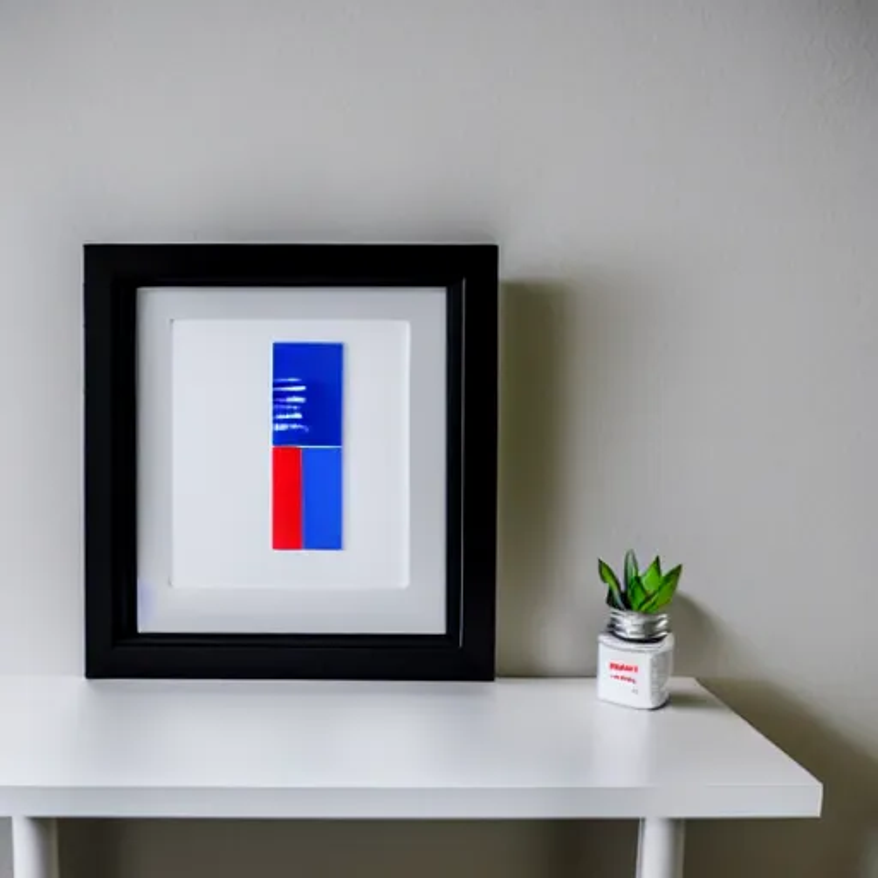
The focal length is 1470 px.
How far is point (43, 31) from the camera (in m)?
1.180
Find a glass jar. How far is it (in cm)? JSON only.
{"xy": [635, 659], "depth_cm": 112.8}
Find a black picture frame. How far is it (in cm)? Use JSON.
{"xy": [122, 460], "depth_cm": 117.2}
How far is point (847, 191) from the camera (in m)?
1.191
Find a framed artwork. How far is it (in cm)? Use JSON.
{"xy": [290, 460], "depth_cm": 117.6}
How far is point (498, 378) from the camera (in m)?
1.178
